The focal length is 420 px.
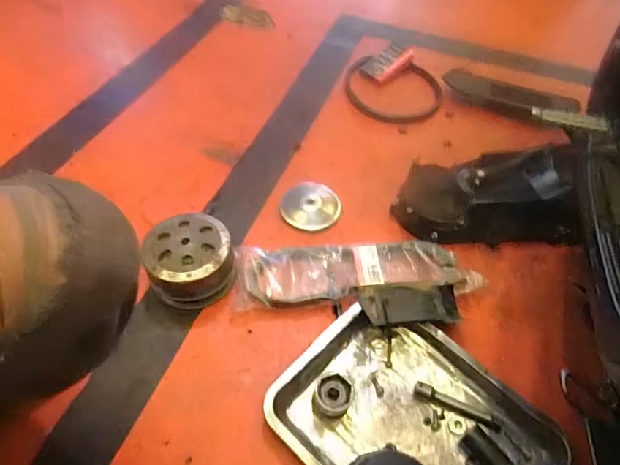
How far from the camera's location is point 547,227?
74.6 cm

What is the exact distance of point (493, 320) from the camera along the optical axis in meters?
0.67

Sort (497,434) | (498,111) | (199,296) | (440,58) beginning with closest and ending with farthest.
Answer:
(497,434) < (199,296) < (498,111) < (440,58)

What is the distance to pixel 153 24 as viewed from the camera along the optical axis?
1246 millimetres

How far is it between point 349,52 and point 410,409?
0.95m

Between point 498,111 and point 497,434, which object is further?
point 498,111

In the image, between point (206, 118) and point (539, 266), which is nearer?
point (539, 266)

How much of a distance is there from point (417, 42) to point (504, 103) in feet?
1.32

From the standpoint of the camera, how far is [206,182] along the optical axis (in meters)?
0.84

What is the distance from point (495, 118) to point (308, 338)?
717 mm

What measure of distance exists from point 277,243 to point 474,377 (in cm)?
38.8

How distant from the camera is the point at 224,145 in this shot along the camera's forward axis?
910 mm

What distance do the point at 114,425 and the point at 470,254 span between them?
0.62 metres

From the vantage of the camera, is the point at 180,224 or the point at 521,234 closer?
the point at 180,224

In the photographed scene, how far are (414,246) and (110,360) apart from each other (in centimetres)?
50.6

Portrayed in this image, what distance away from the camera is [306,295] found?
661 mm

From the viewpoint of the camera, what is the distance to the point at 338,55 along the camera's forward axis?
1.16 m

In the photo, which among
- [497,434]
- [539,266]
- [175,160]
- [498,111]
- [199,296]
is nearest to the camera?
[497,434]

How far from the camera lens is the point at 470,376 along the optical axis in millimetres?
592

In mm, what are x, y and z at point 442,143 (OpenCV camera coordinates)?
(304, -203, 940)

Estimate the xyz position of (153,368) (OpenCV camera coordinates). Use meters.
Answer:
(-0.226, 0.197, 0.621)

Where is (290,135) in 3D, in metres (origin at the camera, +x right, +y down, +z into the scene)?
(-0.042, -0.214, 0.925)

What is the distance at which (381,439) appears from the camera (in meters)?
0.56
